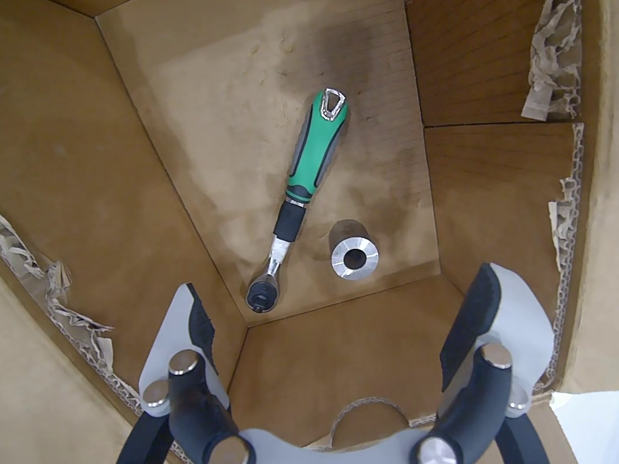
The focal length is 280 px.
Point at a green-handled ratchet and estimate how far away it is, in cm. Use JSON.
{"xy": [317, 139], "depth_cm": 20.8}
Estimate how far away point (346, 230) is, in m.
0.23
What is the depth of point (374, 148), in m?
0.24
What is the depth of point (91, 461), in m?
0.14
